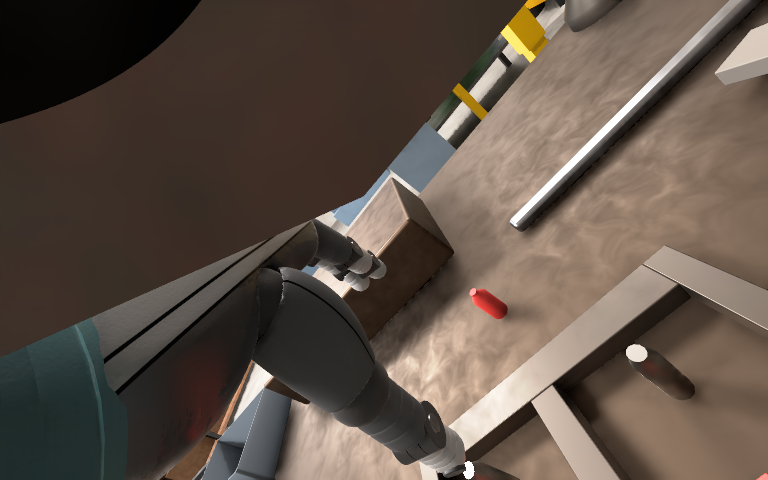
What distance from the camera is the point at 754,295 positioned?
0.948 ft

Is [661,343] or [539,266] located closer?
[661,343]

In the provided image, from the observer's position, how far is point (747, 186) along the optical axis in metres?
0.371

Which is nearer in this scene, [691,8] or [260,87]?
[260,87]

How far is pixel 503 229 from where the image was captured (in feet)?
2.341

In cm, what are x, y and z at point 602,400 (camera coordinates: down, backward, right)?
(20.5, -37.0, 27.9)

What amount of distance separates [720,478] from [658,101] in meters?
0.601

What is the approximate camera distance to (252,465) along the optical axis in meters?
0.938

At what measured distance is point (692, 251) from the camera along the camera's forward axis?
38.0 centimetres

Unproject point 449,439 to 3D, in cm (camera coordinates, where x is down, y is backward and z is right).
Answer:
(8.0, -11.6, 2.6)

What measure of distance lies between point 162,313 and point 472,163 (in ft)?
3.646

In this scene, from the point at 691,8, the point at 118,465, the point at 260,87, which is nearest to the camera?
the point at 260,87

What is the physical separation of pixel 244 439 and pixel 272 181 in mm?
1671

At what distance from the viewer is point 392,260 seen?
81.3 centimetres

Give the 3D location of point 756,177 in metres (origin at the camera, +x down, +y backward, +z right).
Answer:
(-0.079, -0.369, 0.473)

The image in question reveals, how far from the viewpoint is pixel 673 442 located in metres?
0.302

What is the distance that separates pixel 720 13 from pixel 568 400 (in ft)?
2.356

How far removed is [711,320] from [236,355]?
0.489 meters

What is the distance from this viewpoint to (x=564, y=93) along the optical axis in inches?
32.59

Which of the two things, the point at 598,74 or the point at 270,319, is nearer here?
the point at 270,319

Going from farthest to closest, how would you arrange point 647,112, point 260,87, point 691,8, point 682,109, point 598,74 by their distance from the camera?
point 598,74 > point 691,8 > point 647,112 > point 682,109 > point 260,87

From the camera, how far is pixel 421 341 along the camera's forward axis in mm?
730

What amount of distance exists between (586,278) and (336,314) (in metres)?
0.522
